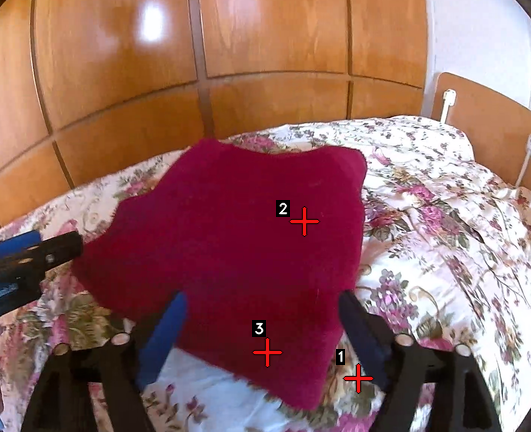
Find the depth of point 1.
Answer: 10.7 centimeters
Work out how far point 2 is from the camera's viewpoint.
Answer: 15.4 centimeters
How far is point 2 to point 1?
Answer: 11.1 centimeters
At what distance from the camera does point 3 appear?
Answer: 10.1 centimeters
